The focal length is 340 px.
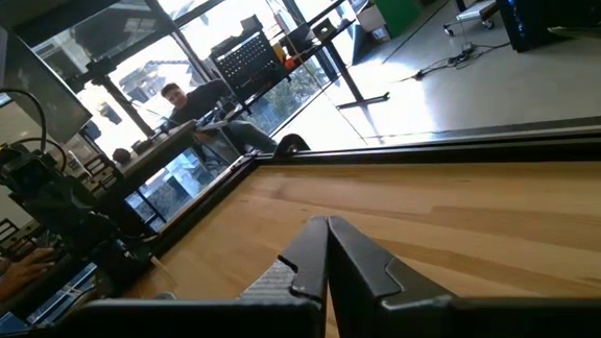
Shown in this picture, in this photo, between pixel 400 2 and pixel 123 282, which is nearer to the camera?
pixel 123 282

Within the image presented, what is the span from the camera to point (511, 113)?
1.958 metres

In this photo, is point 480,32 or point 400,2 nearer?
point 480,32

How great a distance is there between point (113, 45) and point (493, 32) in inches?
143.50

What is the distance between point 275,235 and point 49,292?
798 mm

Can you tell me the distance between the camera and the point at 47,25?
9.733 ft

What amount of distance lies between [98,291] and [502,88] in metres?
2.480

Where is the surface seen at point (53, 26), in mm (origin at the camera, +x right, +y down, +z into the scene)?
(-2226, -1282, 2988)

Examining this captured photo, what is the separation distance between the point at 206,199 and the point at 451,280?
62.1 cm

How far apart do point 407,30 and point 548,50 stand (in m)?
2.511

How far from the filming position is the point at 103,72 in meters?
1.392

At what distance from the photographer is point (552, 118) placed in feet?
5.641

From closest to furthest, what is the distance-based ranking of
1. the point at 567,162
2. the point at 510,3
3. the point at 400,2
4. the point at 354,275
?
the point at 354,275
the point at 567,162
the point at 510,3
the point at 400,2

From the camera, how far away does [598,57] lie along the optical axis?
6.273ft

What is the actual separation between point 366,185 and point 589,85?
6.465 ft

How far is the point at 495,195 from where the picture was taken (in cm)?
32.4

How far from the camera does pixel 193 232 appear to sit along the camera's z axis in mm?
708

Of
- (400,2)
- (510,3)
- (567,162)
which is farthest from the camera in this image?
(400,2)

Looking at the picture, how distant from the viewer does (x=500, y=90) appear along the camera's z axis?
223.8 centimetres

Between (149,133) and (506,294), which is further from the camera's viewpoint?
(149,133)

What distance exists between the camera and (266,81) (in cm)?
257.1

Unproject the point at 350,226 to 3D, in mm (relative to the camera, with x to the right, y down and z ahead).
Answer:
(14, 16, 96)

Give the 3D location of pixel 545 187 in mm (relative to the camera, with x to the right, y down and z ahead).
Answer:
(216, 16, 299)
